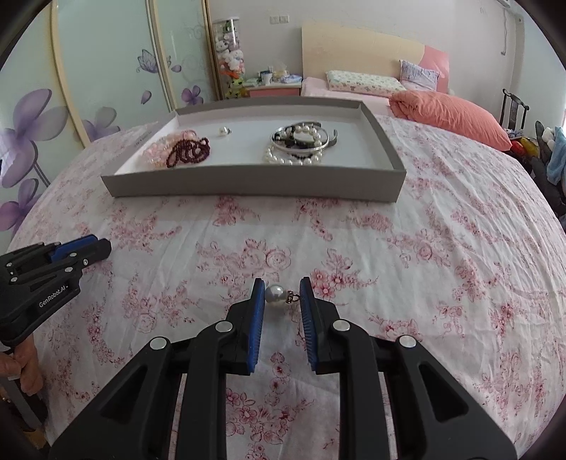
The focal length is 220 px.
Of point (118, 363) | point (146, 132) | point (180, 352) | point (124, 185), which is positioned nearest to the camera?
point (180, 352)

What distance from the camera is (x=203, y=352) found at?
0.062 meters

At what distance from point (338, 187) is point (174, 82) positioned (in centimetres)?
167.2

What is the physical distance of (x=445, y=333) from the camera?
0.324 feet

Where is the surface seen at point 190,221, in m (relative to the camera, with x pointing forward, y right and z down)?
(0.176, -0.079, -0.007)

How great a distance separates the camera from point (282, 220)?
170mm

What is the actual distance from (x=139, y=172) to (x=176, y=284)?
0.123 m

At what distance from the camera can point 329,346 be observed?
0.228 ft

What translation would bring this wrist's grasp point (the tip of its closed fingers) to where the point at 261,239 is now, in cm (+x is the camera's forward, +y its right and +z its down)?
(3.0, -1.7, -2.9)

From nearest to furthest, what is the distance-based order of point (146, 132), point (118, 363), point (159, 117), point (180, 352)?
1. point (180, 352)
2. point (118, 363)
3. point (146, 132)
4. point (159, 117)

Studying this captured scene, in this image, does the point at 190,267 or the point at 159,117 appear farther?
the point at 159,117

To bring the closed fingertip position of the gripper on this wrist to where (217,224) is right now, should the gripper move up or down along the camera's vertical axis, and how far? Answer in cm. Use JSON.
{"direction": "up", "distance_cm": 4.1}

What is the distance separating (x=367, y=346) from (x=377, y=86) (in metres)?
1.799

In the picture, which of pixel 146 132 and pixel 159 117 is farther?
pixel 159 117

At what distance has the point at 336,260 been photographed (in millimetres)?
144

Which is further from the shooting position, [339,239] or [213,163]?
[213,163]

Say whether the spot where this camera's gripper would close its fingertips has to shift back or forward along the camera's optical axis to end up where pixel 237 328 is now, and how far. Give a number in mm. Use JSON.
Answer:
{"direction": "back", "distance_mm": 50}

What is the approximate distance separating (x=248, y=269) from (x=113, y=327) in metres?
0.116

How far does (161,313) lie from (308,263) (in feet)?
0.350

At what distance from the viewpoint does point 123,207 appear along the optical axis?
0.200 meters

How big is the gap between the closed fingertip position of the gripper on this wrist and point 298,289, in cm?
0.9

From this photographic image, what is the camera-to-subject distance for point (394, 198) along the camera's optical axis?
171mm

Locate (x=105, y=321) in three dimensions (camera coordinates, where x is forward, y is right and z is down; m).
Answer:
(0.115, -0.135, 0.070)

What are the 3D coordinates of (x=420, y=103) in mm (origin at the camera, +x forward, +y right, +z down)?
(763, 662, -604)

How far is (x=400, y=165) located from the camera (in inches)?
6.35

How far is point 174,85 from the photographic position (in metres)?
1.196

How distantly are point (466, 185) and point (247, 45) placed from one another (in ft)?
7.216
